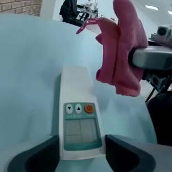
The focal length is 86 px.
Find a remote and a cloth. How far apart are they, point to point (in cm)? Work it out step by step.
Remote: at (78, 116), depth ≈ 10.0 cm
Cloth: at (122, 47), depth ≈ 8.7 cm
Offset in the image plane ≈ 9.4 cm
Depth offset = 10.0 − 8.7 = 1.3 cm
Straight-line distance = √(offset in the image plane² + depth offset²) = √(9.4² + 1.3²) = 9.5 cm
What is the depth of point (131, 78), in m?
0.104
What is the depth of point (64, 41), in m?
0.256
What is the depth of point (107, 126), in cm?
14.0
